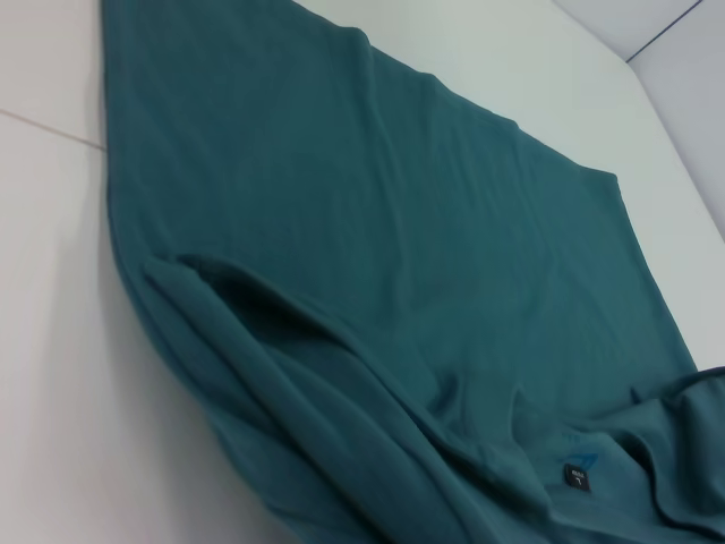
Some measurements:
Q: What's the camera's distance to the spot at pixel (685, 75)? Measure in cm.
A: 99.7
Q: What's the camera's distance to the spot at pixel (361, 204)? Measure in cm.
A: 40.1
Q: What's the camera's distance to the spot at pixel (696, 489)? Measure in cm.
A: 44.4
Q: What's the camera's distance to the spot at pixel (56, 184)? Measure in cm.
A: 27.9
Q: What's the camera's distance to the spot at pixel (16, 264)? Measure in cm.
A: 24.9
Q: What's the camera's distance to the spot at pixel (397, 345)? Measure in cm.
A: 35.6
